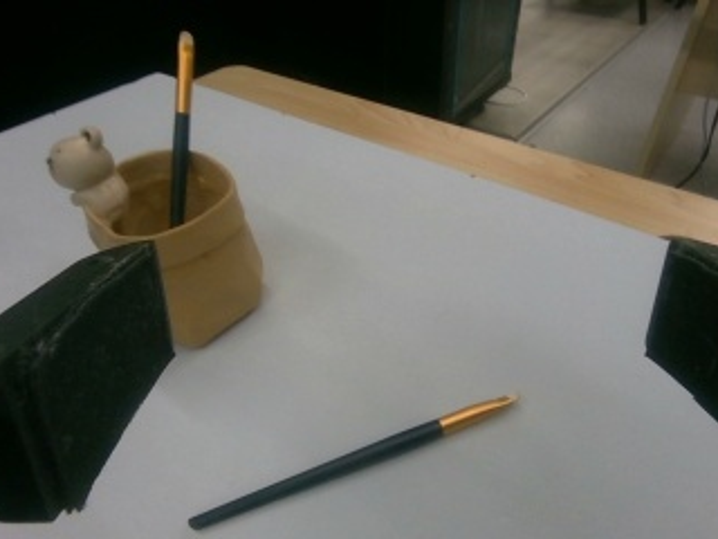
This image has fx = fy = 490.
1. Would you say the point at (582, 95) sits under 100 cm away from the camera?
no
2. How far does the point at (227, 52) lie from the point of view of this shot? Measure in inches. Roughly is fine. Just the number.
50
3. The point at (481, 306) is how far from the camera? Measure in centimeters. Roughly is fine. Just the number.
27
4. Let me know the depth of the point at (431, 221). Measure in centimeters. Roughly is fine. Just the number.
33
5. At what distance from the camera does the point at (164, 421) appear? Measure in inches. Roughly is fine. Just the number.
9
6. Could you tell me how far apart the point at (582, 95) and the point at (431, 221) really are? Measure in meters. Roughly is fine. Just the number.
2.09
